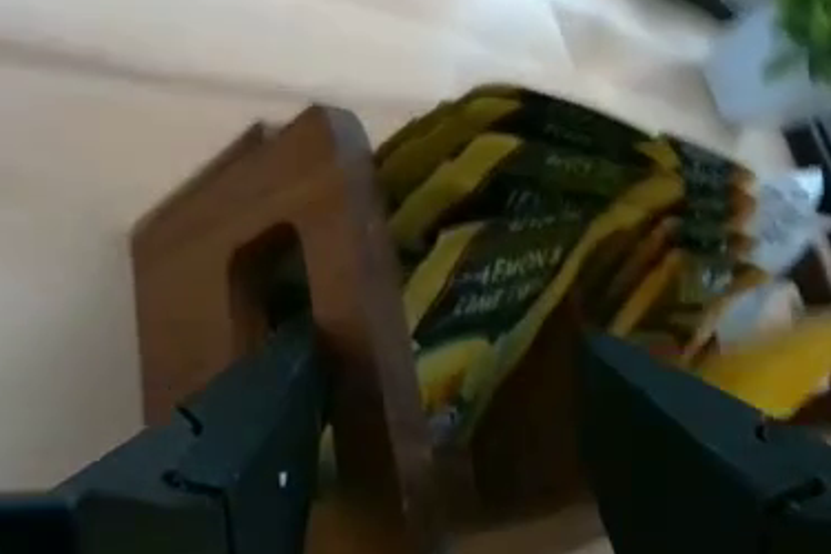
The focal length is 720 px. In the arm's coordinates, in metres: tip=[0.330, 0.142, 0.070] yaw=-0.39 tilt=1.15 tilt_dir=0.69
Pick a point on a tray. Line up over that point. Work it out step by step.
Tray: pixel (337, 302)
Where the gripper would land: (213, 441)
Error right in the image: about -0.021 m (as if seen from straight overhead; perspective puts the point's pixel right of the landing spot)
Error up in the image: about 0.002 m
Image right, in the arm's axes = (cos(yaw), sin(yaw)) = (cos(-0.39), sin(-0.39)) = (0.925, -0.380)
Image up, in the arm's axes = (-sin(yaw), cos(yaw)) = (0.380, 0.925)
Move = error right * image right + error up * image up = -0.021 * (0.925, -0.380) + 0.002 * (0.380, 0.925) = (-0.019, 0.010) m
Target = tip + move = (0.330, 0.142) + (-0.019, 0.010) = (0.311, 0.152) m
Distance to move = sqrt((-0.019)^2 + 0.010^2) = 0.021 m
Lined up to begin with (within 0.02 m)? 0.021 >= 0.02, so no
